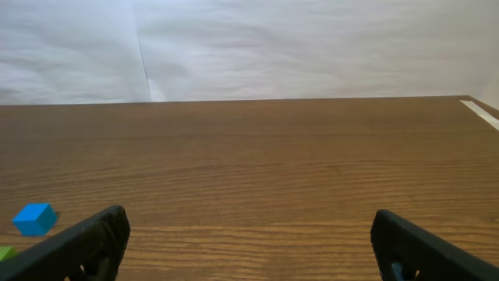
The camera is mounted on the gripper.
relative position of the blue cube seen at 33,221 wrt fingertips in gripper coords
left: 0.249 m / down: 0.143 m / forward: 0.136 m
